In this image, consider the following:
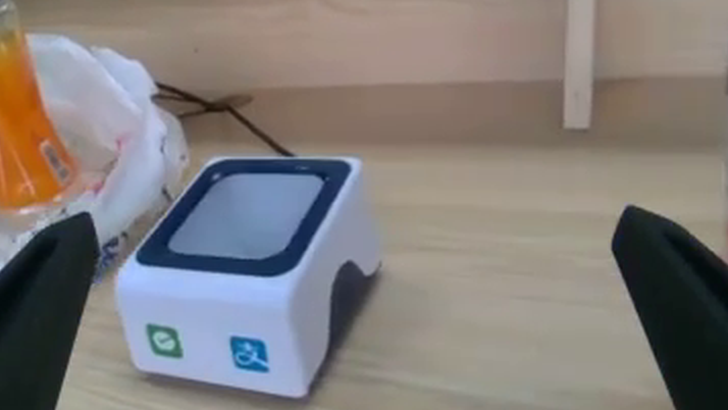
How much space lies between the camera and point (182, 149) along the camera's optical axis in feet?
1.720

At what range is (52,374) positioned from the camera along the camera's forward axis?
9.4cm

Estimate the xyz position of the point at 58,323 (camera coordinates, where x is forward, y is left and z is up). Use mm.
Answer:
(97, 46, -18)

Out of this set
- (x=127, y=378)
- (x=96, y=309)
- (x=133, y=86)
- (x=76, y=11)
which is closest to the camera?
(x=127, y=378)

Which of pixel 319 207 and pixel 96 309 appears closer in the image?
pixel 319 207

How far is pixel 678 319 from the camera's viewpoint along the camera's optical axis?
0.104 m

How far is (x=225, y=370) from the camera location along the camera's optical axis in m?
0.298

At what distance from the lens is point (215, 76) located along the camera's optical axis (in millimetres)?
704

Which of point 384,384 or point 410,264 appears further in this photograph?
point 410,264

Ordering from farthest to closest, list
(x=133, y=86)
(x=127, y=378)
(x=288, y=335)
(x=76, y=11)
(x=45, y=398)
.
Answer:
(x=76, y=11) > (x=133, y=86) > (x=127, y=378) > (x=288, y=335) > (x=45, y=398)

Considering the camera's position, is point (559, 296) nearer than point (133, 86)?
Yes

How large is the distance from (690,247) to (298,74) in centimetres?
58.6

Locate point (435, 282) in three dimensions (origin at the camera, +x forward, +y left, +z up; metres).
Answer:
(0.365, -0.038, -0.042)

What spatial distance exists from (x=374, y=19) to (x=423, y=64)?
0.059 meters

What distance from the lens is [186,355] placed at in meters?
0.303

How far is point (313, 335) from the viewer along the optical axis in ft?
0.958

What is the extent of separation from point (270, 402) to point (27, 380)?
0.223 m

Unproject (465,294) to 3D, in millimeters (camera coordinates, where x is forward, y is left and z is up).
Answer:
(351, -52, -47)

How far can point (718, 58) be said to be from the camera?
1.724ft

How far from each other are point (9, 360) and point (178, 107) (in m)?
0.641

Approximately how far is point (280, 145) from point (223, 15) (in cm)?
18.8

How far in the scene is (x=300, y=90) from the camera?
67.0 cm

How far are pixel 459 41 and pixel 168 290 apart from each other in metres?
0.393
